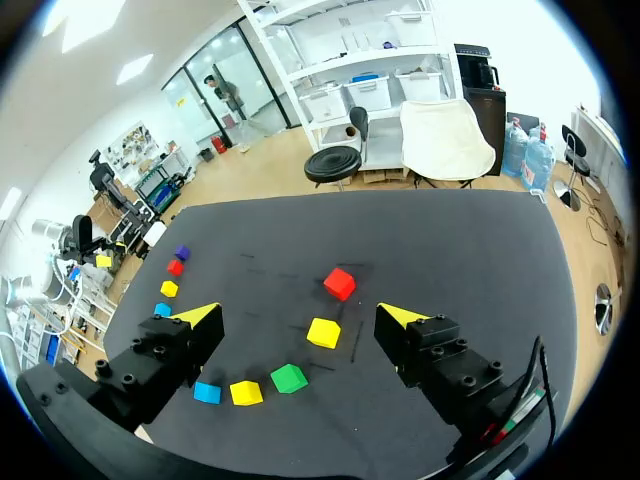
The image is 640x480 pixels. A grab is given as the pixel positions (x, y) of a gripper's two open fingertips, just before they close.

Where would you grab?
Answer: [[282, 356], [312, 400]]

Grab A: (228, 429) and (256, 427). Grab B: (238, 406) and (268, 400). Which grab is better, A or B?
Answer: B

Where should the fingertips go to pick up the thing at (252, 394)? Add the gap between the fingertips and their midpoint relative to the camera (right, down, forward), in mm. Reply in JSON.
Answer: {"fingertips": [[231, 394], [269, 385]], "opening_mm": 70, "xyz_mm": [-79, 222, 227]}

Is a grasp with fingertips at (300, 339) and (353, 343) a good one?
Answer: Yes

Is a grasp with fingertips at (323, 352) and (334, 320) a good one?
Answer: Yes

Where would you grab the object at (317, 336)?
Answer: [[326, 364], [327, 308]]

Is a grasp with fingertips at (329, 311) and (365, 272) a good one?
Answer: Yes

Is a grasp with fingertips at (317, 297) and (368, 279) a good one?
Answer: Yes

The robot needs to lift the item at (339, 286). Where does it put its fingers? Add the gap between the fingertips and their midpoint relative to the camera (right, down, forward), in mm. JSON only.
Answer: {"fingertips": [[329, 302], [352, 274]], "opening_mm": 53, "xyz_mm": [51, 80, 294]}

